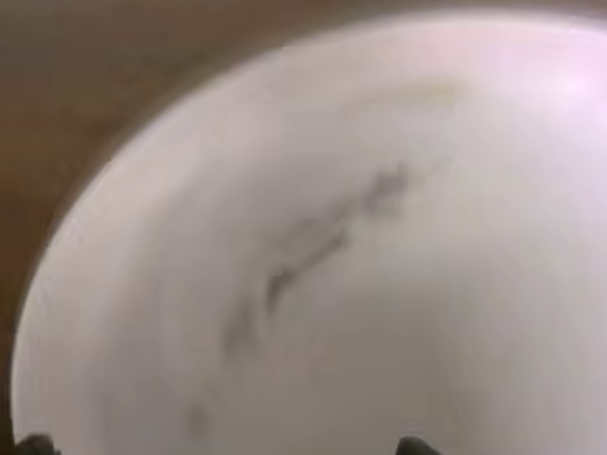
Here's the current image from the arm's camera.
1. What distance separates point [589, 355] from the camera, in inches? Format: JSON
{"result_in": 6.5}
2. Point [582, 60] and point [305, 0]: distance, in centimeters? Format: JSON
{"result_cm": 13.8}
